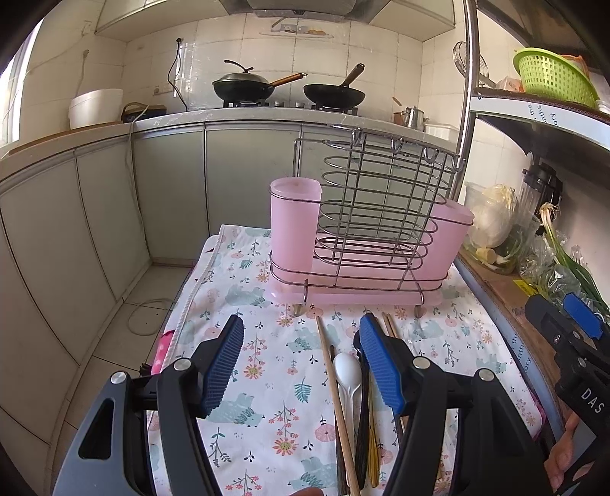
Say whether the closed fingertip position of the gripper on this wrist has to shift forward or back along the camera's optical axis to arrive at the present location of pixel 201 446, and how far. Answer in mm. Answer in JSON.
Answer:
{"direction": "back", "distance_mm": 86}

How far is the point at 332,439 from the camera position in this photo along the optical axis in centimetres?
17.5

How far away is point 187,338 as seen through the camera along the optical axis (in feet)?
0.831

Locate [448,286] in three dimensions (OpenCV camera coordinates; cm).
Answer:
(28.2, 5.3, 38.8)

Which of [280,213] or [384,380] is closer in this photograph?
[384,380]

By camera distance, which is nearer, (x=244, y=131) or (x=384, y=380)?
(x=384, y=380)

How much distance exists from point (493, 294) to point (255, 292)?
447mm

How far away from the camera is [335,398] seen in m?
0.212

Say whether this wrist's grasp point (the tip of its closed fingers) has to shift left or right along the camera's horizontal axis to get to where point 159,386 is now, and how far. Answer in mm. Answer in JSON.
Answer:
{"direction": "left", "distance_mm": 47}

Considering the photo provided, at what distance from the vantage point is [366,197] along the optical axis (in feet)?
3.192

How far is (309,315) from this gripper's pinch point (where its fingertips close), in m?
0.194

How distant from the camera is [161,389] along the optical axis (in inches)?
2.27

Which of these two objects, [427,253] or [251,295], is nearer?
[427,253]

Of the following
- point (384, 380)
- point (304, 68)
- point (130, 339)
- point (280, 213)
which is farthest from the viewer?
point (304, 68)

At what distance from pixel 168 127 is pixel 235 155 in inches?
13.30

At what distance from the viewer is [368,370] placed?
0.795 feet

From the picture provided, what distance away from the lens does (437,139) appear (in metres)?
0.819

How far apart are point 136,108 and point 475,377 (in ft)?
4.796

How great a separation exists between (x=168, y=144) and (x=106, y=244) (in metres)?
0.491

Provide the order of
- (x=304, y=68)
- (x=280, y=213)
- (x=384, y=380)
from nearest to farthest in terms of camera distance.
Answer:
(x=384, y=380) → (x=280, y=213) → (x=304, y=68)

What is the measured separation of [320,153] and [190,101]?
1012 mm

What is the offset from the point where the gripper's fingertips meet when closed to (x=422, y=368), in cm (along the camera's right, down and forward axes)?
(4.4, 0.5, -6.0)

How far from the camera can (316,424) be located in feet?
0.623

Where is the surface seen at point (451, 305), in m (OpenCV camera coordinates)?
(0.262, 0.081, 0.347)

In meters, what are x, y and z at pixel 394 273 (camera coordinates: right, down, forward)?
(0.139, 0.022, 0.337)

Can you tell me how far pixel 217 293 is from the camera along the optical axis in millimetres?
322

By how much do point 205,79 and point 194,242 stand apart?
3.433 ft
